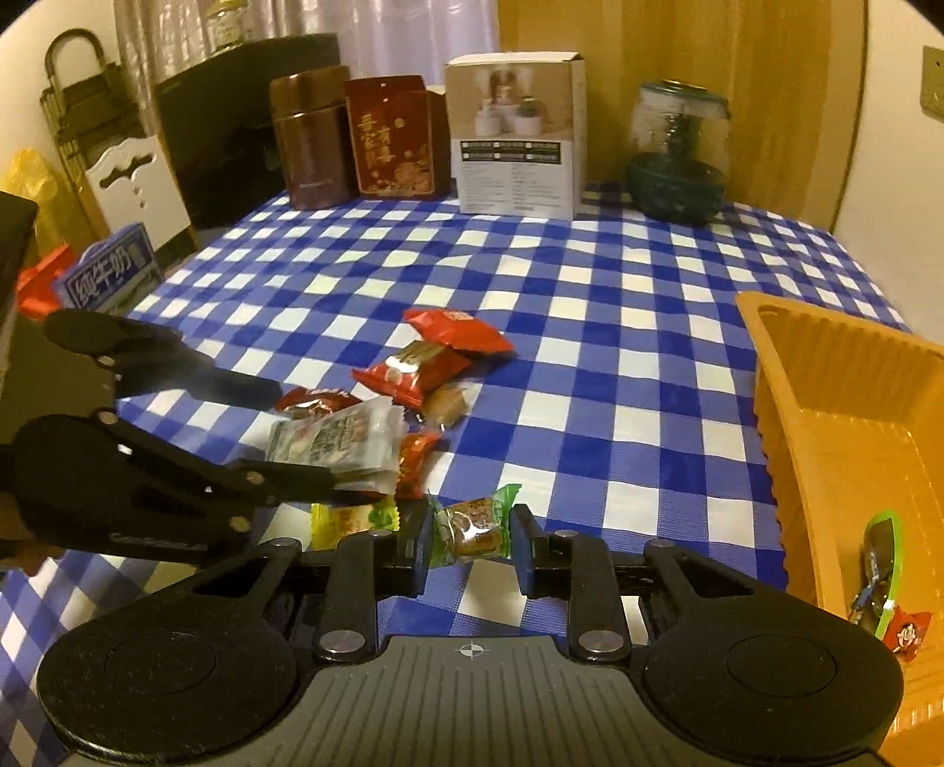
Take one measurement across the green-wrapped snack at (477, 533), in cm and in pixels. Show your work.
Real size ≈ 1.9 cm
Edge pixels: (473, 500), (480, 558)
Size in the image = √((480 − 473)² + (558 − 500)²) = 58 px
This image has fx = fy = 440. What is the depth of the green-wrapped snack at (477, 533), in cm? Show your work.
Distance from the camera = focal length × real size ÷ size in the image = 440 × 1.9 ÷ 58 = 14.4 cm
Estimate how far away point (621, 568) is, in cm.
8.3
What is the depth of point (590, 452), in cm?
23.2
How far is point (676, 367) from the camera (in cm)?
27.4
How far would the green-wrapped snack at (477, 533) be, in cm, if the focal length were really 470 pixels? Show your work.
Distance from the camera = focal length × real size ÷ size in the image = 470 × 1.9 ÷ 58 = 15.4 cm
